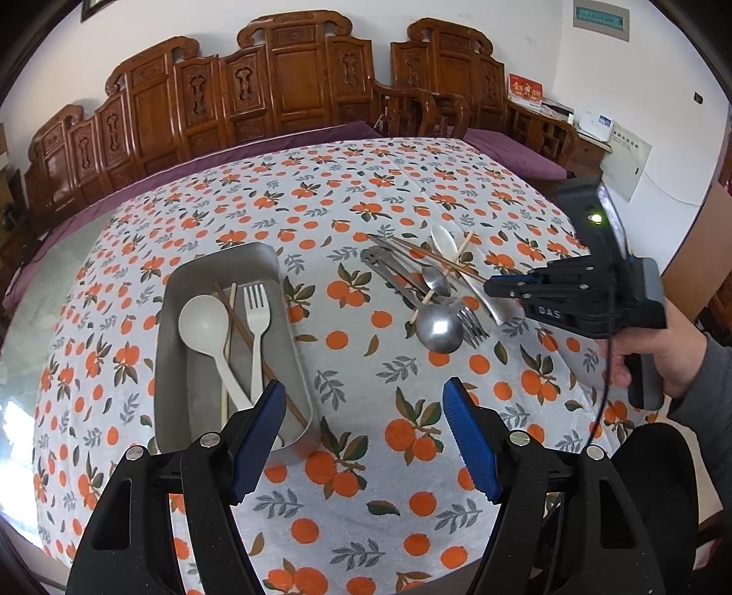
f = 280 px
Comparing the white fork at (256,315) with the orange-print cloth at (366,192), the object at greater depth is the orange-print cloth.
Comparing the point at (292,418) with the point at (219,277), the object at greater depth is the point at (219,277).
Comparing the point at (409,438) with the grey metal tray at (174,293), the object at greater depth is the grey metal tray at (174,293).
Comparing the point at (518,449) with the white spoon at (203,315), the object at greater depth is the white spoon at (203,315).
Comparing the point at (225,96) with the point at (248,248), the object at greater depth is the point at (225,96).
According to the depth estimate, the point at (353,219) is 39 centimetres from the camera.
